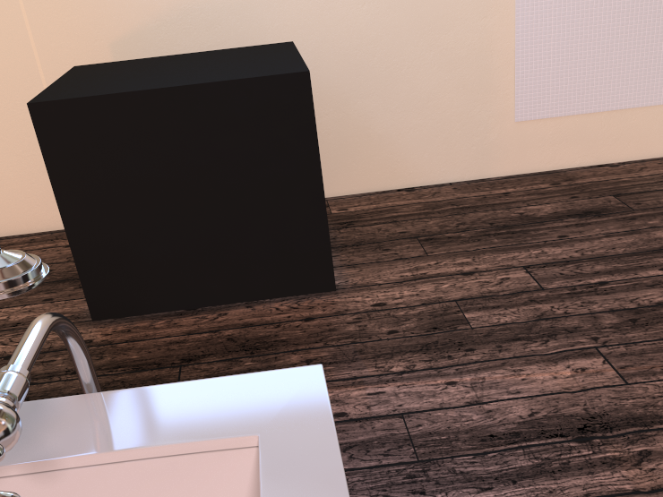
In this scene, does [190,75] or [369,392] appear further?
[190,75]

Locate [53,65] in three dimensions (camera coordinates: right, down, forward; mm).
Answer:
(-1206, -790, 3475)

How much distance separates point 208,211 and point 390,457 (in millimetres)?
1120

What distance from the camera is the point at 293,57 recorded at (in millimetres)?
2803

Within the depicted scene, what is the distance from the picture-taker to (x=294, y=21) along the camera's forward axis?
352 centimetres

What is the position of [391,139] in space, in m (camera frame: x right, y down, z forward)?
(0.28, -0.51, 3.77)

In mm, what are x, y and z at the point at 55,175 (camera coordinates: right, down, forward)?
(-880, -231, 2539)

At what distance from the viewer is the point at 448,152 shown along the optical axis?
151 inches

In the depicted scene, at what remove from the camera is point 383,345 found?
2.42 meters

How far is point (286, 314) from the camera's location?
268cm

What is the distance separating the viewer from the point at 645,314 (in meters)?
2.45

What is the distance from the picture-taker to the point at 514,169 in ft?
12.8

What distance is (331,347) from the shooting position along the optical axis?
7.98 feet

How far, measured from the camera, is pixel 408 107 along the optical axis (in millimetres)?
3719

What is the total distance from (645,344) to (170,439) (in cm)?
177

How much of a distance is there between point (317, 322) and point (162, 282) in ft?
1.87

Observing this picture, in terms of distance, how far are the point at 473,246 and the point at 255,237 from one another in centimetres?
90

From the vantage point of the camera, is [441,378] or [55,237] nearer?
[441,378]

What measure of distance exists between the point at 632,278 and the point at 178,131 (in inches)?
62.2

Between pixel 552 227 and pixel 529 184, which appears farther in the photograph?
pixel 529 184

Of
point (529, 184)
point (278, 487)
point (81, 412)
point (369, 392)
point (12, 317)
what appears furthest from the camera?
point (529, 184)

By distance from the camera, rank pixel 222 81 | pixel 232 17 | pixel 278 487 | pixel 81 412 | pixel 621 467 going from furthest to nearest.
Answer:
pixel 232 17, pixel 222 81, pixel 621 467, pixel 81 412, pixel 278 487

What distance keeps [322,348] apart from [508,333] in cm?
57
